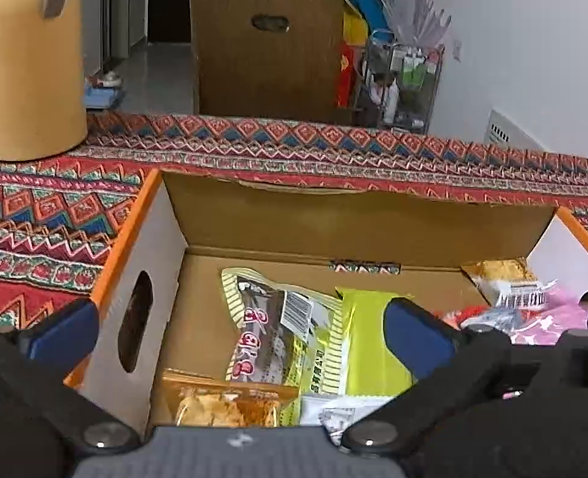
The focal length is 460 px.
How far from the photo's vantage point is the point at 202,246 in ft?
1.115

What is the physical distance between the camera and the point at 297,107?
113.5cm

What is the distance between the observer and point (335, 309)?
305 mm

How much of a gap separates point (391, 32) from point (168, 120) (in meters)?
2.157

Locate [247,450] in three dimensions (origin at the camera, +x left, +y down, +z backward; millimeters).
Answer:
(6, 30, -60)

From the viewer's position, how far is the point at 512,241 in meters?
0.352

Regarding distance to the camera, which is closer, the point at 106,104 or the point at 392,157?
the point at 392,157

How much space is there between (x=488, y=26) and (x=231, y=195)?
1.585 metres

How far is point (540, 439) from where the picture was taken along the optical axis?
57 millimetres

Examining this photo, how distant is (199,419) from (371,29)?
260.5cm

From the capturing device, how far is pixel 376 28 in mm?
2388

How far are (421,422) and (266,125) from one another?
529mm

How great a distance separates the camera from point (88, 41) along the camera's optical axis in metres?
2.750

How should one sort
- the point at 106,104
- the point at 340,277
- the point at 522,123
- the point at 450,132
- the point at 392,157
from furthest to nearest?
the point at 106,104
the point at 450,132
the point at 522,123
the point at 392,157
the point at 340,277

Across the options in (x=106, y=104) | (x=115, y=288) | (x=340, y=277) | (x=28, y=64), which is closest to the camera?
(x=115, y=288)

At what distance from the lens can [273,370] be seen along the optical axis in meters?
0.232

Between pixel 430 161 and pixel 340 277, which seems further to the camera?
pixel 430 161

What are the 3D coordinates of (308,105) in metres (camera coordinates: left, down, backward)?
(-0.041, -0.344, -1.144)

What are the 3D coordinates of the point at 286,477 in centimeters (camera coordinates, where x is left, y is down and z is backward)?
(0.0, 3.2, -5.5)

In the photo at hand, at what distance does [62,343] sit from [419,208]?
27.4 centimetres

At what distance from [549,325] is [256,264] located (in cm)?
21.2

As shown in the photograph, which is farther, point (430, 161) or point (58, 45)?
point (430, 161)

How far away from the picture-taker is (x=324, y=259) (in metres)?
0.353
